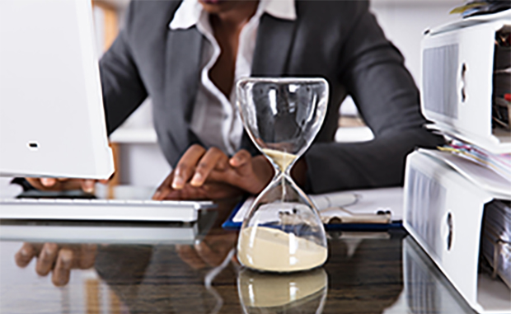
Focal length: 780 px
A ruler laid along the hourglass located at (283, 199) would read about 18 cm.
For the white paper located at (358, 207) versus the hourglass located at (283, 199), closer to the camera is the hourglass.
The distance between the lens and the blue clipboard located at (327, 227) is 86 cm.
